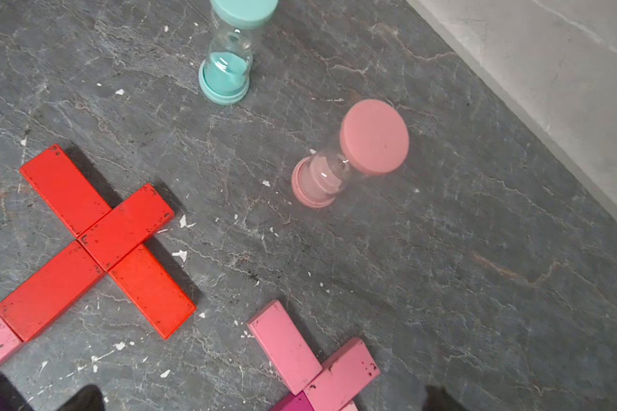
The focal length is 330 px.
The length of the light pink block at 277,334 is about 6.1cm.
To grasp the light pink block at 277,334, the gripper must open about 2.8cm.
